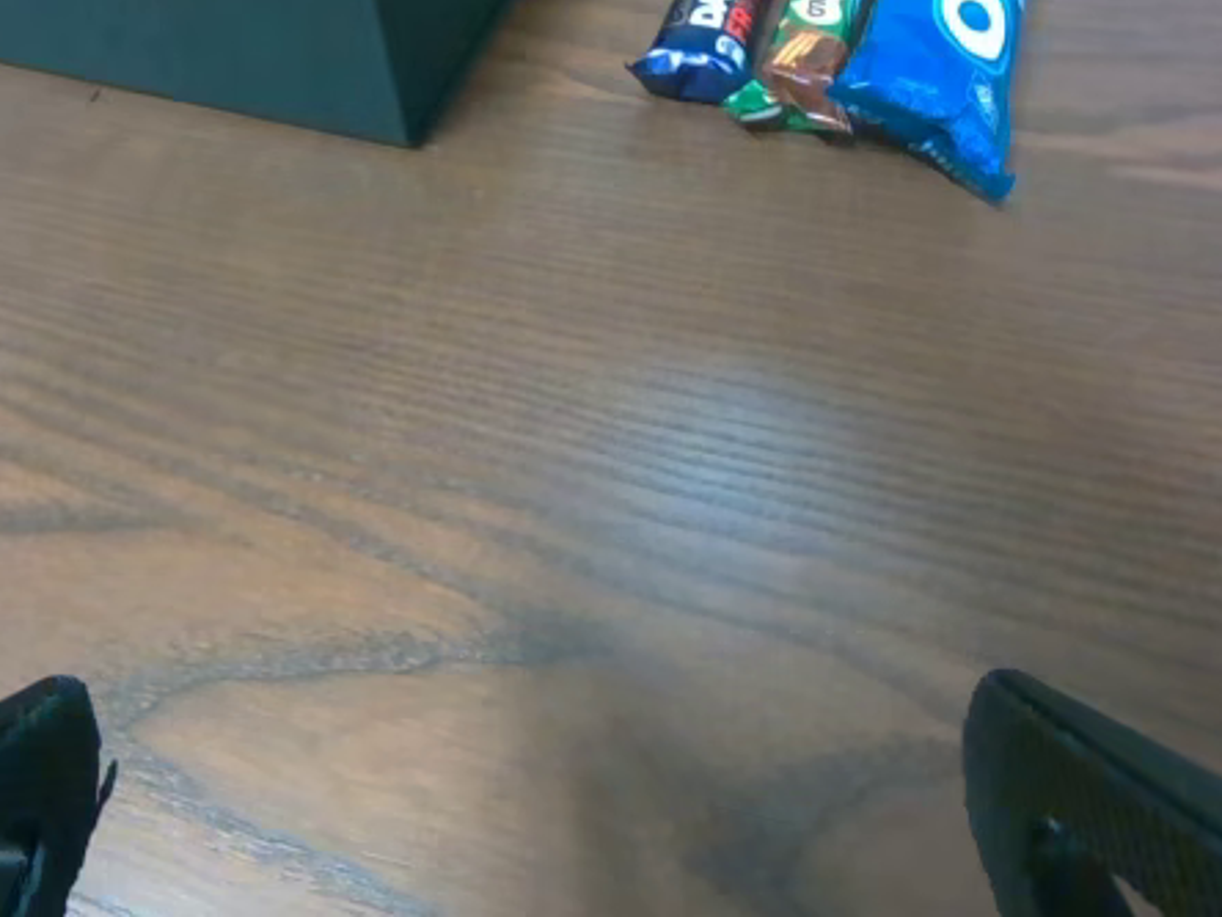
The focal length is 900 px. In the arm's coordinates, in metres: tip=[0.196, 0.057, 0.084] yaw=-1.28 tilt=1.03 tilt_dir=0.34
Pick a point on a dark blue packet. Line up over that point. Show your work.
Dark blue packet: at (694, 67)
Going straight down, the gripper lands at: (559, 870)
Gap right in the image ≈ 0.048 m
Gap up in the image ≈ 0.222 m
Image right, in the arm's axes = (cos(yaw), sin(yaw)) = (cos(-1.28), sin(-1.28)) = (0.287, -0.958)
Image up, in the arm's axes = (-sin(yaw), cos(yaw)) = (0.958, 0.287)
Move = gap right × image right + gap up × image up = 0.048 × (0.287, -0.958) + 0.222 × (0.958, 0.287) = (0.226, 0.018) m
New position = tip + move = (0.196, 0.057) + (0.226, 0.018) = (0.422, 0.075) m
Length of the move = √(0.226² + 0.018²) = 0.227 m
Lined up to begin with (within 0.02 m)? 0.227 ≥ 0.02, so no
